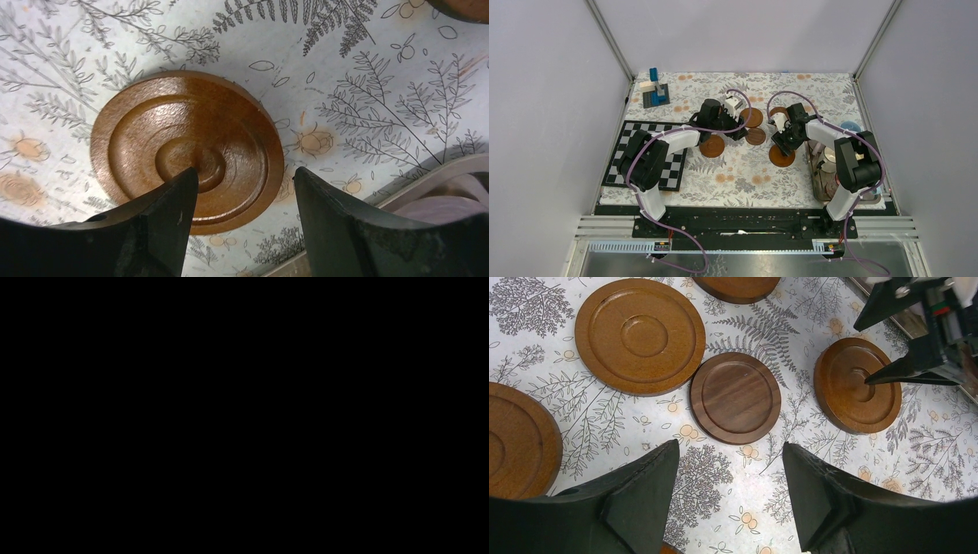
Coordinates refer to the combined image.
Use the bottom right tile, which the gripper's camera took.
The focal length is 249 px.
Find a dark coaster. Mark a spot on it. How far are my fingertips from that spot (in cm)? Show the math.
Where the fingertips would meet: at (731, 449), depth ≈ 14.9 cm
Dark coaster: at (736, 405), depth ≈ 23.4 cm
Ahead = object depth - fingertip depth = 23.4 - 14.9 = 8.5 cm
Right of the fingertips ≈ 0.3 cm
Down from the fingertips ≈ -3.0 cm
Distance = √(ahead² + right² + down²) = √(8.5² + 0.3² + (-3.0)²) = 9.0 cm
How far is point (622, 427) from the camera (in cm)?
21.0
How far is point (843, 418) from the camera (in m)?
0.256
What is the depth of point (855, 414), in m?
0.261
